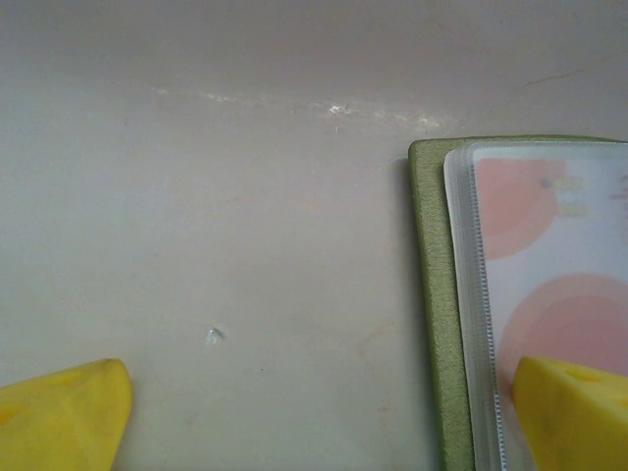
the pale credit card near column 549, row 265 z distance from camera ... 102 millimeters
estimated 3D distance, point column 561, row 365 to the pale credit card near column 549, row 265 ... 29 millimeters
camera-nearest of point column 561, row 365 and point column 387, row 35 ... point column 561, row 365
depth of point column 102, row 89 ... 113 millimeters
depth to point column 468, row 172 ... 109 millimeters
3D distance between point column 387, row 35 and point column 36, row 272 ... 127 millimeters
